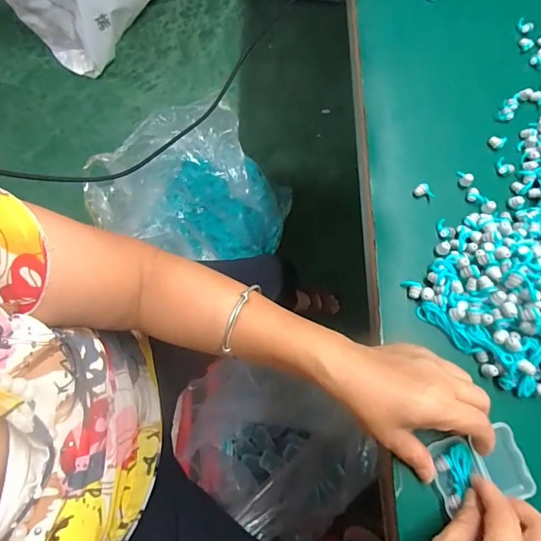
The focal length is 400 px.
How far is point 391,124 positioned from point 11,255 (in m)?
0.392

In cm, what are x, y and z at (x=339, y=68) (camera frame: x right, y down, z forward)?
(22.5, -66.7, 125.9)

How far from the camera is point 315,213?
0.879m

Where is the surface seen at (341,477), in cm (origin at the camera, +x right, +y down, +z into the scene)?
(13.6, 40.1, 84.2)

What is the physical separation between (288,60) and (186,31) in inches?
15.20

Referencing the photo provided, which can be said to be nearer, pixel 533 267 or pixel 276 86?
pixel 533 267

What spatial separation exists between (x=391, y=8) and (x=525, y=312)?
39.7 centimetres

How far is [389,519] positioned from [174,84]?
125.3cm

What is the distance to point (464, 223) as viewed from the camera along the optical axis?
0.412 meters

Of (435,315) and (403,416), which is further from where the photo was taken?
(435,315)

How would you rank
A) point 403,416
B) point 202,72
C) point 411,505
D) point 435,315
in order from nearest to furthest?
point 403,416 → point 411,505 → point 435,315 → point 202,72

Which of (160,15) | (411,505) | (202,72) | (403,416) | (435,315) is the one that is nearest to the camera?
(403,416)

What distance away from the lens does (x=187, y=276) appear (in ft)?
1.128

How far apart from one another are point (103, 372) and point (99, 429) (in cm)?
4.2

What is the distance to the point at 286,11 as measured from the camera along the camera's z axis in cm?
132.3

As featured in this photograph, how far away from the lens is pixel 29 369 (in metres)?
0.239

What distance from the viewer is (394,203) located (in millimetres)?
415

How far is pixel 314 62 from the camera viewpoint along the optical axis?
128.1 cm

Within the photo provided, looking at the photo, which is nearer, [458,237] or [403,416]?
[403,416]

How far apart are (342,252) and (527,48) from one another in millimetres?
391

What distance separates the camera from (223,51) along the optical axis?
133.1 centimetres

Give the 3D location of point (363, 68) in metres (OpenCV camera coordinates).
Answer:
(0.109, -0.240, 0.454)

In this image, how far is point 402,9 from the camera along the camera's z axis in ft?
1.605
